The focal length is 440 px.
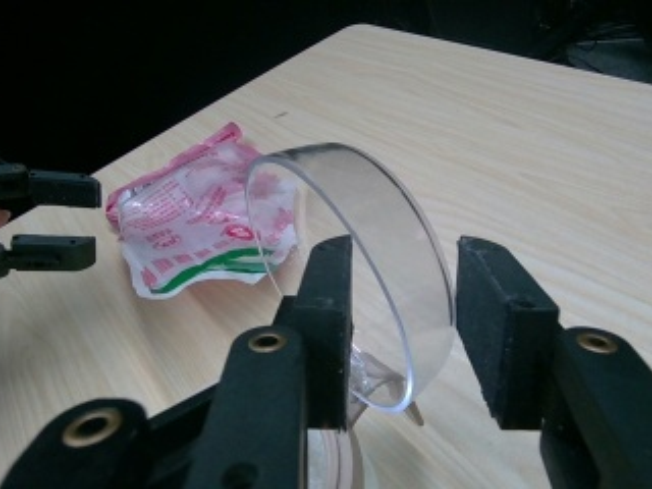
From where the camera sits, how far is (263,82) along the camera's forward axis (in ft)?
1.87

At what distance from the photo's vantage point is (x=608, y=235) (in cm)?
28.2

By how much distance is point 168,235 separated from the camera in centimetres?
34.0

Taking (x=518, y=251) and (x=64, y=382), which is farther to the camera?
(x=64, y=382)

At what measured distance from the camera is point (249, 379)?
62 millimetres

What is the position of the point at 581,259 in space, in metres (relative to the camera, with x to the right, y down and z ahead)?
(0.167, 0.010, 0.274)

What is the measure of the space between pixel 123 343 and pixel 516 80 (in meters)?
0.43

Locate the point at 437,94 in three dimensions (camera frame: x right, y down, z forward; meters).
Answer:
(0.116, -0.156, 0.452)

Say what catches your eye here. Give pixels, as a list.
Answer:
- clear round plastic lid (363, 269)

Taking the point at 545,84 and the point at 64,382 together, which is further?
the point at 545,84

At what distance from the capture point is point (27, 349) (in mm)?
352

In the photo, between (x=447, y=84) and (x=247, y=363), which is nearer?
(x=247, y=363)

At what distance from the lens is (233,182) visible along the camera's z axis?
0.36 metres

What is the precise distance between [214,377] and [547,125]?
1.109 feet

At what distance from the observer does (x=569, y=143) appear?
35.3 centimetres

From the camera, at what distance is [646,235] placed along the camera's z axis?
273mm

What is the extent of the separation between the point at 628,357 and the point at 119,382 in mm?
315

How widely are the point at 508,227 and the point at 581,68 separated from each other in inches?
59.79
